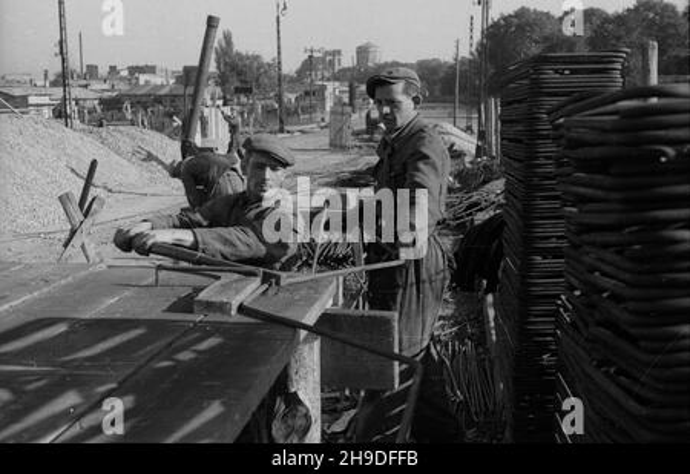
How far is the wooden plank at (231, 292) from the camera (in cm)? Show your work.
Edges: (193, 310), (260, 278)
Real size ≈ 32.1 cm
Apparent size = √((260 - 193)² + (310 - 278)²) = 74 px
Focal length ≈ 750 px
Distance from the camera = focal length · real size / apparent size = 750 · 32.1 / 74 = 325.3 cm
